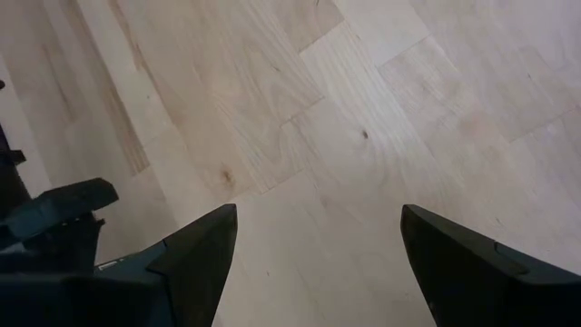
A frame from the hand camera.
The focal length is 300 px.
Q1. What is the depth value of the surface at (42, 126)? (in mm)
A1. That's 356 millimeters.

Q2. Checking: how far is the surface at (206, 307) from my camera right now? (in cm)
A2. About 7.9 centimeters from the camera.

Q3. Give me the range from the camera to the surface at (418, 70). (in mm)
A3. Close to 227 millimeters.

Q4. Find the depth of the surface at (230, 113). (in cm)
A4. Around 27.6 centimeters.

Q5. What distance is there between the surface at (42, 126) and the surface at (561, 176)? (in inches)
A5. I get 20.3 inches.

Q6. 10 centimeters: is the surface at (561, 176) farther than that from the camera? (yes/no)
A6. Yes

